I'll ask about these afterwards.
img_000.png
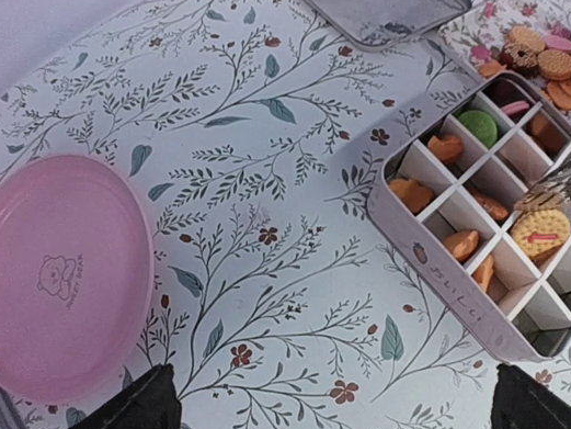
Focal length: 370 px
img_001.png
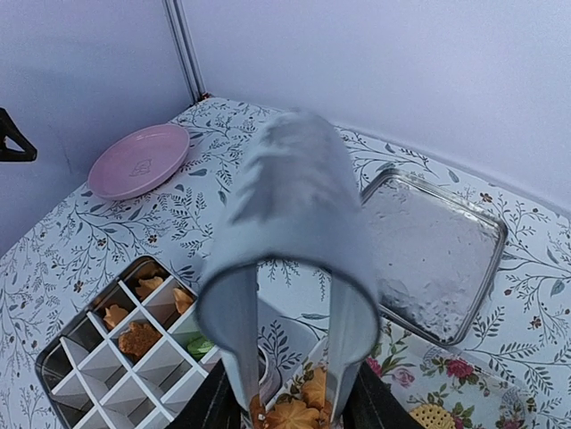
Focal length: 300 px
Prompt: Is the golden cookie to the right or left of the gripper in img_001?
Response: right

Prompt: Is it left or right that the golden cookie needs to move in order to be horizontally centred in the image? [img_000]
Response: left

